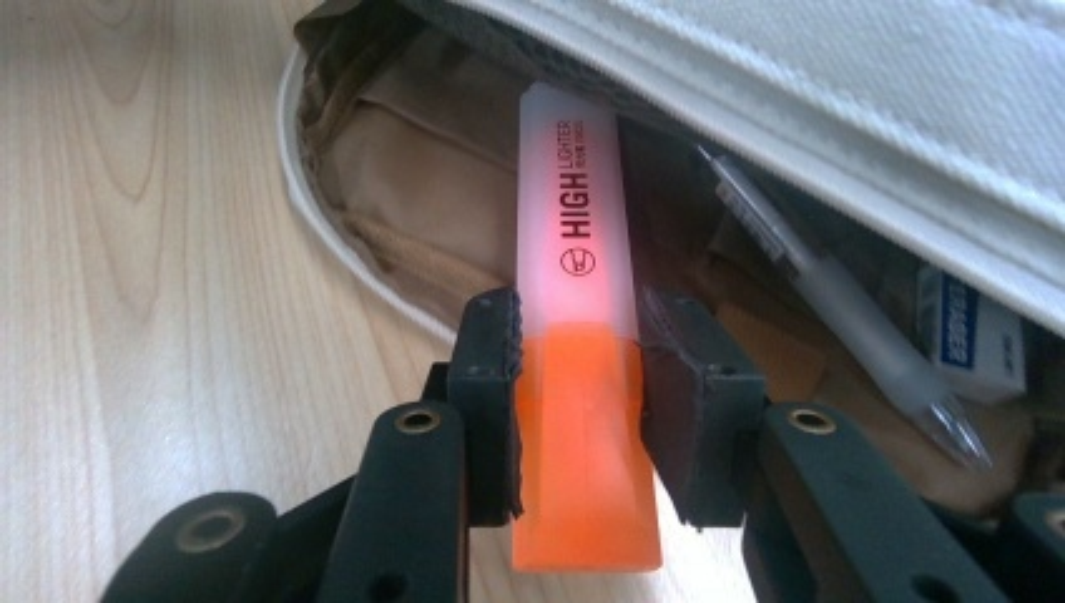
Q1. I'm curious how long the pen near (915, 388) is. Give it in inches. Number only.
A1. 3.9

Q2. How wide does the hand have to open to take the pen near (915, 388), in inches? Number only.
A2. 0.4

Q3. At what distance from the camera does the white eraser near (965, 325) appear, in inches? Number only.
A3. 4.9

Q4. Depth of the orange highlighter from the viewer, in inches? Number only.
A4. 2.9

